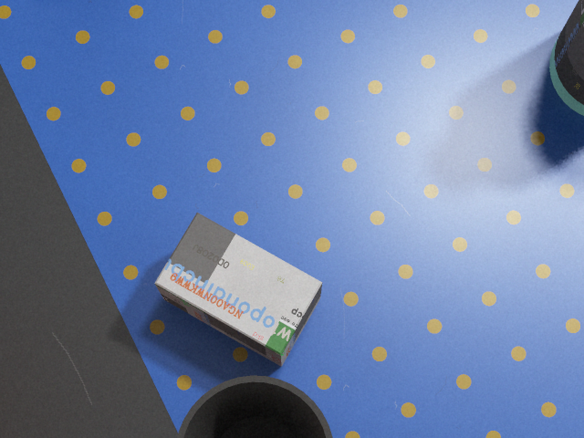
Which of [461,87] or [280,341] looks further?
[461,87]

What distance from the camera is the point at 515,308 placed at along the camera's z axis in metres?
0.725

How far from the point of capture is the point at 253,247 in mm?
675

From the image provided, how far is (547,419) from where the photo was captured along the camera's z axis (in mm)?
713

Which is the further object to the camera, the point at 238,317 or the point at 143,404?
the point at 143,404

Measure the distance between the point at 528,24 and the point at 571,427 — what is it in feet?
0.715

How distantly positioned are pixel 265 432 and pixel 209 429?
41 millimetres

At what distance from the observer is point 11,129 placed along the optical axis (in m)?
0.745

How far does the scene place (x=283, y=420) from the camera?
2.298 ft

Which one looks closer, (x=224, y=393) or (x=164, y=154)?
(x=224, y=393)

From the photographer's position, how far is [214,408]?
660mm

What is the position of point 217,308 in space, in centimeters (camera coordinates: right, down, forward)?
(-3.6, 4.3, 66.9)

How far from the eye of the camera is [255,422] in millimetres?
708

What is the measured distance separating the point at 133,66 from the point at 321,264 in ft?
0.487

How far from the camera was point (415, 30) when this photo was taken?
756 millimetres

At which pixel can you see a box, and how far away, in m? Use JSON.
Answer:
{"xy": [239, 288], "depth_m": 0.671}

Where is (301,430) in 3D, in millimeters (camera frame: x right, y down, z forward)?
(5, 104, 685)

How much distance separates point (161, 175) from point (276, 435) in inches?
5.91
